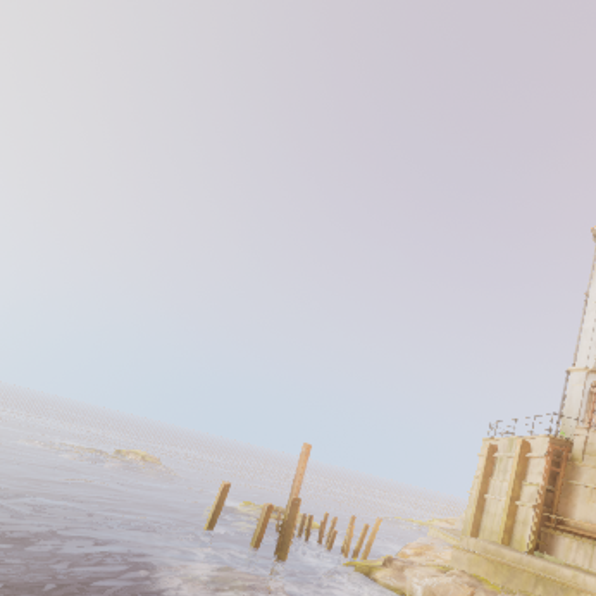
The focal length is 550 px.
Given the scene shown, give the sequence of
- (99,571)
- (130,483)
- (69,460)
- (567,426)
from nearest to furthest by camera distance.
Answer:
(99,571) < (567,426) < (130,483) < (69,460)

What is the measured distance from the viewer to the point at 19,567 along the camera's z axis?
55.9ft

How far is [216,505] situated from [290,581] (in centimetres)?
539

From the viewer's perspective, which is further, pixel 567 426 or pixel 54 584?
pixel 567 426

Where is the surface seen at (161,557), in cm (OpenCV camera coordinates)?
(-563, 1086, 2217)

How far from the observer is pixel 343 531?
45.1 meters

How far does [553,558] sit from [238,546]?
15.9 metres

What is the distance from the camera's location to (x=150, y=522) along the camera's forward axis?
1150 inches

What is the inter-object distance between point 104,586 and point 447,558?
15.3 meters

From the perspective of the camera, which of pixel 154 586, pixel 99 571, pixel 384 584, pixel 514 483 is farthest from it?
pixel 514 483

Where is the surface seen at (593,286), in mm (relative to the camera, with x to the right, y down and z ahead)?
(16602, -498, 29696)

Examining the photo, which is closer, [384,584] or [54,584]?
[54,584]

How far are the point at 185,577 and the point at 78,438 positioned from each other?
69271 mm

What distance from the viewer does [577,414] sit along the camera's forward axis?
27063 mm

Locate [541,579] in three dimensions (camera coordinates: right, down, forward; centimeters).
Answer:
(907, 1052, 1832)

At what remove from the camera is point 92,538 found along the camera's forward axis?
22.9 m

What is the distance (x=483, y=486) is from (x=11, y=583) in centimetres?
2100

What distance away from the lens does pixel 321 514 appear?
55334mm

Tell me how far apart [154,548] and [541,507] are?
658 inches

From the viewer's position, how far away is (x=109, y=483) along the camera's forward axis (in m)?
41.1

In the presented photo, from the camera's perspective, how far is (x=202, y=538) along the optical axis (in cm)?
2591

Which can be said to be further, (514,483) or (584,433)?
(514,483)

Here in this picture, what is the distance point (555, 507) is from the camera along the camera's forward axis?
68.5ft
